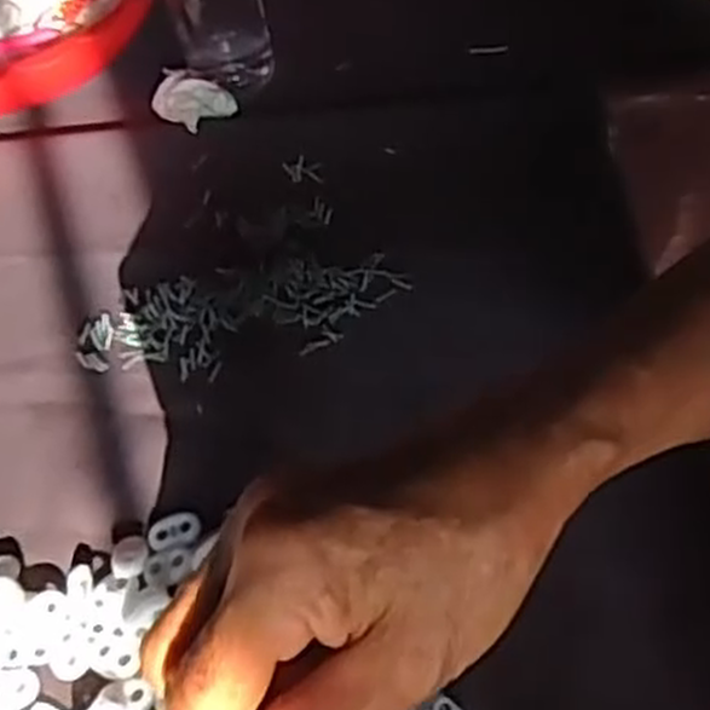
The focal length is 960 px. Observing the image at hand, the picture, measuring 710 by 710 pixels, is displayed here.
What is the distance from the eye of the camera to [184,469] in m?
0.462

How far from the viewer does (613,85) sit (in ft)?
1.975

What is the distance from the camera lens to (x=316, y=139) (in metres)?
0.576

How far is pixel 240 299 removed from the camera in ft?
1.678

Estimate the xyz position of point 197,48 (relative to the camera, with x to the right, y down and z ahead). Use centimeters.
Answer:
(-10.6, -20.7, 63.4)

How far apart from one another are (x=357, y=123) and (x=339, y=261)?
0.108 m

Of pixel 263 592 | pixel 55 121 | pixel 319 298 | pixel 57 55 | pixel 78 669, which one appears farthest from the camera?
pixel 55 121

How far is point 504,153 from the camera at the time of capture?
505 millimetres

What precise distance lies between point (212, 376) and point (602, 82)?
1.049ft

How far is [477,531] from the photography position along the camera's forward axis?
0.246 meters

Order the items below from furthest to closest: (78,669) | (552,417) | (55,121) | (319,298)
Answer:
1. (55,121)
2. (319,298)
3. (78,669)
4. (552,417)

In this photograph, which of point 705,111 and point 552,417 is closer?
point 552,417

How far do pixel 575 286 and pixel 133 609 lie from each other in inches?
9.86

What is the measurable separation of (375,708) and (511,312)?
0.265 m

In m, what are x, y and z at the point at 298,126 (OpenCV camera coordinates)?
(-0.035, -0.143, 0.588)

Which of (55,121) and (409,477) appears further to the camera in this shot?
(55,121)

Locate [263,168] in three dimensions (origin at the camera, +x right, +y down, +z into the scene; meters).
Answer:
(-0.055, -0.112, 0.567)

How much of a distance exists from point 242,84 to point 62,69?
0.383 ft

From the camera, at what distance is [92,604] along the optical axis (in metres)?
0.427

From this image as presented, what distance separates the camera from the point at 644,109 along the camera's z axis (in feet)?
1.989

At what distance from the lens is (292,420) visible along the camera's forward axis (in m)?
0.468

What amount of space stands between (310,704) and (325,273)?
11.54 inches

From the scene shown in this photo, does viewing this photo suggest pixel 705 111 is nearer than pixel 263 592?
No
